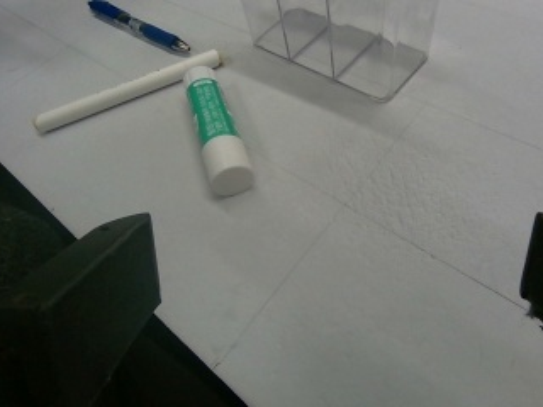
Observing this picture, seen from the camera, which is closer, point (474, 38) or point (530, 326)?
point (530, 326)

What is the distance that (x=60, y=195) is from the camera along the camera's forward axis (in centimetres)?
25.6

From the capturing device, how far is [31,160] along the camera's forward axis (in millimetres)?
280

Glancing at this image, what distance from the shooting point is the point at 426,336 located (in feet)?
0.54

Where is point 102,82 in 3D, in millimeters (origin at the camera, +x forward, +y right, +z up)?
(312, -136, 99)

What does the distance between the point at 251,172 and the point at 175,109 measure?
3.94 inches

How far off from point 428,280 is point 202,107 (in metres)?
0.17

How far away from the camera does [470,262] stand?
0.18 m

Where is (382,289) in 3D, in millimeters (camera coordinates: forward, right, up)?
(179, 55, -43)

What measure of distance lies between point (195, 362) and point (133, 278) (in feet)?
0.40

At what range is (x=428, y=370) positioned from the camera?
0.516ft

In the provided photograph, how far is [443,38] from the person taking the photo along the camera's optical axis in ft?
0.86

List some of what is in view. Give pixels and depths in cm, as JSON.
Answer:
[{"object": "white stick", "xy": [128, 90], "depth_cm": 28.4}, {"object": "glue stick", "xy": [218, 129], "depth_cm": 22.2}]

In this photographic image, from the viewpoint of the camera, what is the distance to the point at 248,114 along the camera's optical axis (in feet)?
0.85

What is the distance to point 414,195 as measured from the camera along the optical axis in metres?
0.20

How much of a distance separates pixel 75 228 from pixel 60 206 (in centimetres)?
2.4

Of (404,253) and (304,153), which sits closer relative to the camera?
(404,253)
